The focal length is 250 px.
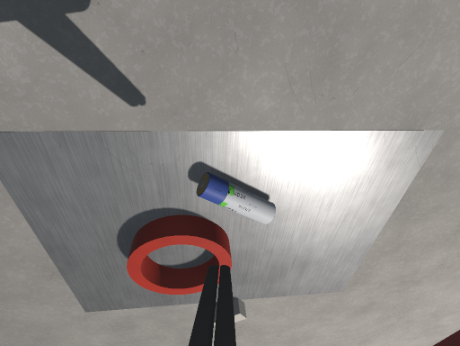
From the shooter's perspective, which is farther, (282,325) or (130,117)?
(282,325)

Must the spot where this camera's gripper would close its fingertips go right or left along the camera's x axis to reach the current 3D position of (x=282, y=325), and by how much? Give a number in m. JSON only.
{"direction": "right", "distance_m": 0.093}

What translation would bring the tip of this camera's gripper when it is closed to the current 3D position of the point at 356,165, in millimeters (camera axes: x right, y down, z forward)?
(117, -54, 95)

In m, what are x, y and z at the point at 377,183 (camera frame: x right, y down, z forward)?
(0.140, 0.010, 0.236)

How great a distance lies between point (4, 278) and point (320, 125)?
351 millimetres

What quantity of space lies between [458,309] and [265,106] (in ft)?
1.84

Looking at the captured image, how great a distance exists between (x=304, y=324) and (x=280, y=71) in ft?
1.40

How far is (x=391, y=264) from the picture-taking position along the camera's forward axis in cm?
33.2

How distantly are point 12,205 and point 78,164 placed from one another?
0.250 ft

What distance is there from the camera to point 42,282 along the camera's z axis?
27.7 centimetres

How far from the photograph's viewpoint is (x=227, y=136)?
0.621 feet

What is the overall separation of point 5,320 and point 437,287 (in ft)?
2.01

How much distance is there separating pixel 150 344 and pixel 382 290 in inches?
14.69

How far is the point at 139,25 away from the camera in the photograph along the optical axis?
0.462ft

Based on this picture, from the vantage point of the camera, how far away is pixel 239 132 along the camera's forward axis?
188 millimetres

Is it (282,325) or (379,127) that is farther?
(282,325)

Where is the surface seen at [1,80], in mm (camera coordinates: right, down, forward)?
(-137, -55, 151)

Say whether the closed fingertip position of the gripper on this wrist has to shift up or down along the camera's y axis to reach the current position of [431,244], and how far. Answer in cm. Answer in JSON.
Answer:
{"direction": "down", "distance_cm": 4.1}

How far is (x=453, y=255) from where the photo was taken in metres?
0.33

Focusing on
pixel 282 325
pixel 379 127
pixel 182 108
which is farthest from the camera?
pixel 282 325

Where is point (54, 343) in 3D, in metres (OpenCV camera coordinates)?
(-0.259, 0.250, 0.369)

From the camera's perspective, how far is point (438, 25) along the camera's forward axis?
157 millimetres

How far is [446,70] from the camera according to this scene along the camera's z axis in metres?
0.18

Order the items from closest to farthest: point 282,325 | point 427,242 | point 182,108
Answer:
1. point 182,108
2. point 427,242
3. point 282,325

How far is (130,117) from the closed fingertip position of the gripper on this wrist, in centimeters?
11.7

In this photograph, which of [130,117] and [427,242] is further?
[427,242]

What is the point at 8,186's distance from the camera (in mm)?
196
